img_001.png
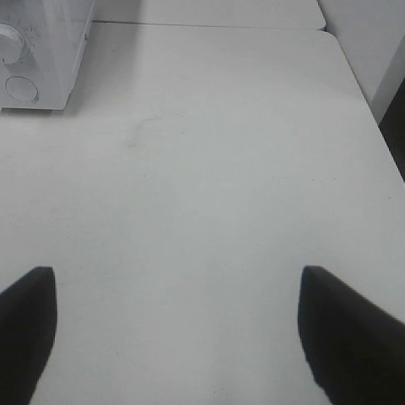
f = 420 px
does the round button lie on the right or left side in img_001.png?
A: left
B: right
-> A
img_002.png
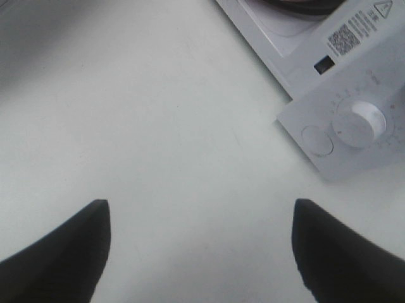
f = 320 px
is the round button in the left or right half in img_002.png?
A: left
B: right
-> B
